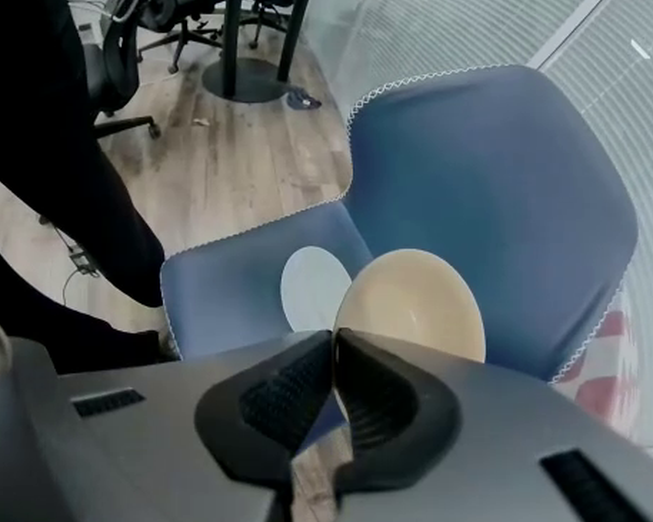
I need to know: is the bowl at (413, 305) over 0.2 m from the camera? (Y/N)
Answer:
N
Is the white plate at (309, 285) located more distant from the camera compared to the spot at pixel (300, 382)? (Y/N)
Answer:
Y
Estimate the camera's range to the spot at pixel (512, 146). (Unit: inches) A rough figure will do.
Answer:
Roughly 7 in.
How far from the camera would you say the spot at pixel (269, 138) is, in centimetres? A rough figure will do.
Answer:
It's about 99 cm away.
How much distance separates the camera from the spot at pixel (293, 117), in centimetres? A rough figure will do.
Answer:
I'd say 108 cm.
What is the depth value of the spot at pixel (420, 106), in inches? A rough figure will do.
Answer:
About 9 in.
